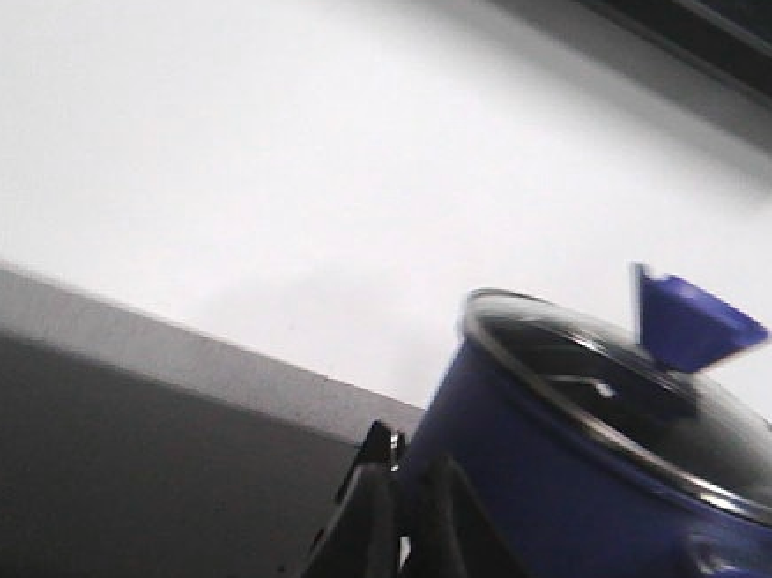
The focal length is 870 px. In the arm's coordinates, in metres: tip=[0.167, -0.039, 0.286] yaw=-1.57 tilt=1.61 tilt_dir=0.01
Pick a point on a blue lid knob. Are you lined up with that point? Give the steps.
Blue lid knob: pixel (690, 332)
Where the gripper would land, going straight down: below the picture
Error right in the picture ~ 0.123 m
Error up in the picture ~ 0.209 m
Picture right, in the arm's axes = (cos(yaw), sin(yaw)) = (cos(-1.57), sin(-1.57)) = (0.001, -1.000)
Picture up, in the arm's axes = (-sin(yaw), cos(yaw)) = (1.000, 0.001)
Move = error right * picture right + error up * picture up = 0.123 * (0.001, -1.000) + 0.209 * (1.000, 0.001) = (0.209, -0.123) m
New position = tip + move = (0.167, -0.039) + (0.209, -0.123) = (0.376, -0.162) m
Distance to move = sqrt(0.209**2 + (-0.123)**2) = 0.243 m
Lined up (within 0.02 m)? 0.243 >= 0.02, so no
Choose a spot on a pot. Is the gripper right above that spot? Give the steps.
Pot: pixel (660, 510)
Where the gripper would land, going straight down: below the picture
Error right in the picture ~ 0.119 m
Error up in the picture ~ 0.154 m
Picture right, in the arm's axes = (cos(yaw), sin(yaw)) = (cos(-1.57), sin(-1.57)) = (0.001, -1.000)
Picture up, in the arm's axes = (-sin(yaw), cos(yaw)) = (1.000, 0.001)
Move = error right * picture right + error up * picture up = 0.119 * (0.001, -1.000) + 0.154 * (1.000, 0.001) = (0.154, -0.119) m
New position = tip + move = (0.167, -0.039) + (0.154, -0.119) = (0.321, -0.158) m
Distance to move = sqrt(0.154**2 + (-0.119)**2) = 0.195 m
Lined up (within 0.02 m)? 0.195 >= 0.02, so no
